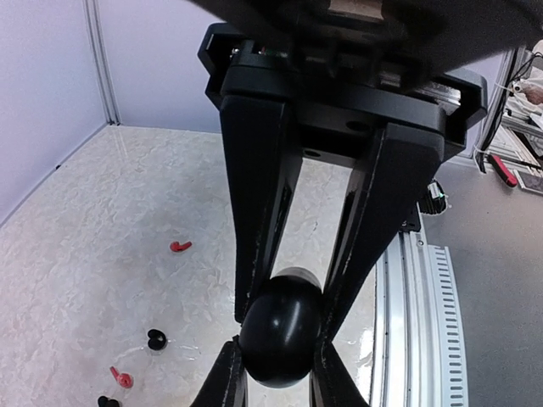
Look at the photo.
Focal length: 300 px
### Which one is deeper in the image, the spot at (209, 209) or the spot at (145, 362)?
spot at (209, 209)

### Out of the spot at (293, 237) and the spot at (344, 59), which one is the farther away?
spot at (293, 237)

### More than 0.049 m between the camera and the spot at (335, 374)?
Yes

